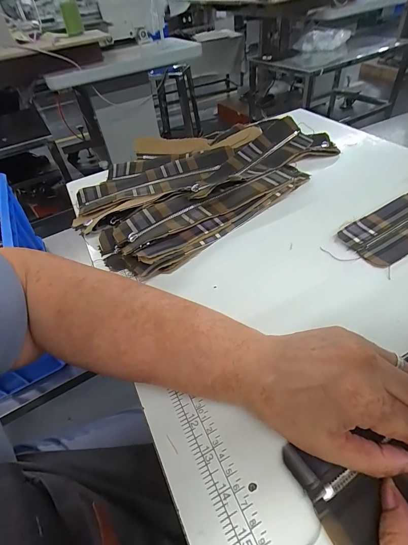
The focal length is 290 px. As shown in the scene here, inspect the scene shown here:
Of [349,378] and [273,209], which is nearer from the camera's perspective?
[349,378]

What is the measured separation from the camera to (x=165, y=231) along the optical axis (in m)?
0.351

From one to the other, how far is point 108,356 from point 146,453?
0.208 m

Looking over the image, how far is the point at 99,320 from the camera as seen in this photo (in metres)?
0.232

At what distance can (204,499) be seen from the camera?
19.1 cm

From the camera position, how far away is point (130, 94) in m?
1.491

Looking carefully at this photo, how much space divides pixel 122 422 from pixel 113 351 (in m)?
0.234

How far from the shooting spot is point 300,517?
180 millimetres

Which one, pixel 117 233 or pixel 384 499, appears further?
pixel 117 233

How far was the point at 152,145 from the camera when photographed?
51.8cm

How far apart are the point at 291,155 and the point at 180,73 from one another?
1818 mm

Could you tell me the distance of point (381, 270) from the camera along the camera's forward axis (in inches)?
12.11

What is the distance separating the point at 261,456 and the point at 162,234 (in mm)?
245

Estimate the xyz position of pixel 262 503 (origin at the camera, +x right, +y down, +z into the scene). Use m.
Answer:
(0.038, 0.149, 0.187)

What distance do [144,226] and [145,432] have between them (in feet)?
0.899

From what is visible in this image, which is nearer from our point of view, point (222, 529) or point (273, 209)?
point (222, 529)

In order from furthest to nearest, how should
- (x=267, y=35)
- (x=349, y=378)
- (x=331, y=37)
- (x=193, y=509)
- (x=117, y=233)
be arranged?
(x=267, y=35) → (x=331, y=37) → (x=117, y=233) → (x=193, y=509) → (x=349, y=378)

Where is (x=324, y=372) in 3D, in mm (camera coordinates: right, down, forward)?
(75, 62, 179)

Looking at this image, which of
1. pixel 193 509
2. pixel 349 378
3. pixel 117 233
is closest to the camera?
pixel 349 378

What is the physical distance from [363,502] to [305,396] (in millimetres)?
75

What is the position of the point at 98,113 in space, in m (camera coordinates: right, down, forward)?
(-0.561, -0.848, 1.543)

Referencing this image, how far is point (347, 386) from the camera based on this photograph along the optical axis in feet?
0.546

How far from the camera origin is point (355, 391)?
0.164 metres
